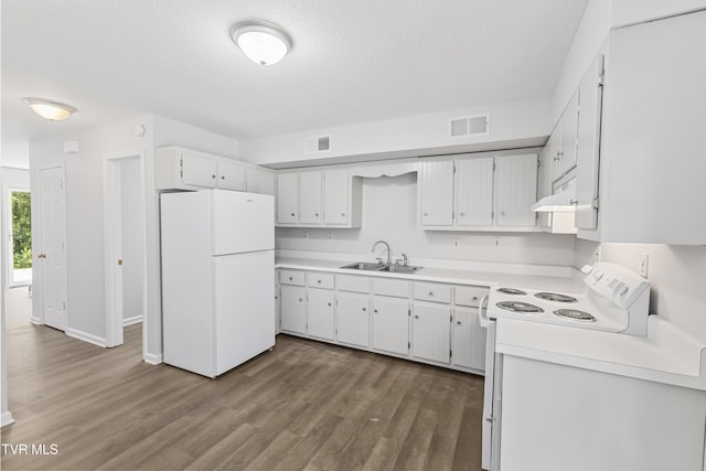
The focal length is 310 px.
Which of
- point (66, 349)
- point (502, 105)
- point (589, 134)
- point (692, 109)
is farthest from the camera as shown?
point (66, 349)

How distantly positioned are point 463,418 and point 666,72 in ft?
7.57

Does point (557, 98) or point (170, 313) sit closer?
point (557, 98)

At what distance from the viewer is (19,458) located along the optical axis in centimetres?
186

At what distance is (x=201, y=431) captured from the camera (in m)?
2.13

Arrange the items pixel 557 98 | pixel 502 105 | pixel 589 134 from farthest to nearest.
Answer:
1. pixel 502 105
2. pixel 557 98
3. pixel 589 134

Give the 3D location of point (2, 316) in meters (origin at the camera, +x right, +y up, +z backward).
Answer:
(-2.61, -0.60, -2.28)

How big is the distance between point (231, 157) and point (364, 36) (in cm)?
283

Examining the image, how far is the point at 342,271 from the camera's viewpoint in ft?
11.4

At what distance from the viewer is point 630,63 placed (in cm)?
115

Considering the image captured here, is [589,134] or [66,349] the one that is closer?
[589,134]

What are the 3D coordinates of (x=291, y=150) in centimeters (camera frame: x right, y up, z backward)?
(-77, 106, -383)

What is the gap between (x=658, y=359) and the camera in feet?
3.89

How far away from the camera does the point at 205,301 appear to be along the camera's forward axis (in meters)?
2.81

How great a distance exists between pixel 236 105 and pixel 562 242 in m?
3.47

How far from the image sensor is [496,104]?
2820 millimetres

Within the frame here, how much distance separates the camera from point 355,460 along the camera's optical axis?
74.0 inches

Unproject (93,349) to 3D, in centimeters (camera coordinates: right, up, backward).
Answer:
(-296, -130, -349)

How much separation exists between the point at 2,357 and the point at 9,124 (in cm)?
289

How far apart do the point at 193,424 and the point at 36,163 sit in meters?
4.38

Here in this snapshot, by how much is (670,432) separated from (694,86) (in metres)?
1.22

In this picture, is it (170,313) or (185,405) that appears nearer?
(185,405)

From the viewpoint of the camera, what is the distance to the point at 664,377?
1.09 metres
